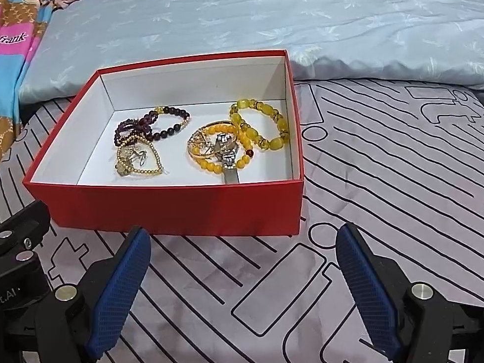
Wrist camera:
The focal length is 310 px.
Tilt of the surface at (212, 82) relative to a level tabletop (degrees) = 85
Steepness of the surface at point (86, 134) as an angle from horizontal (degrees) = 89
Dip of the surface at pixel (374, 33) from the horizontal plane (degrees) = 3
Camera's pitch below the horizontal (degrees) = 51
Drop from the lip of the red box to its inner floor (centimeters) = 6
